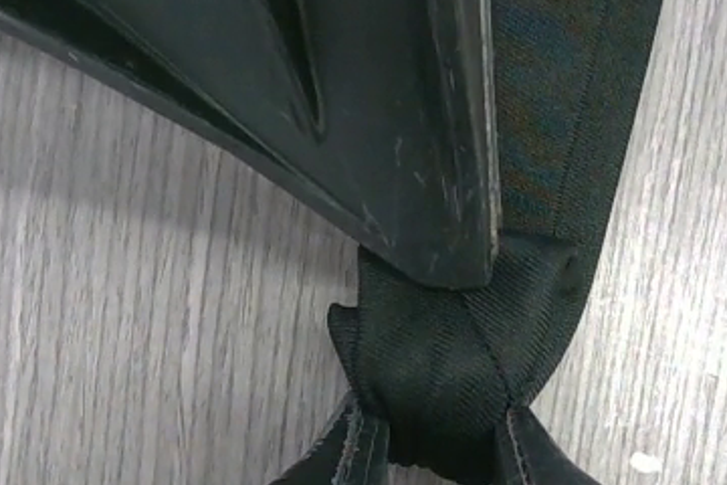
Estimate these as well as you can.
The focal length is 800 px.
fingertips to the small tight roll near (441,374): 1.3 centimeters
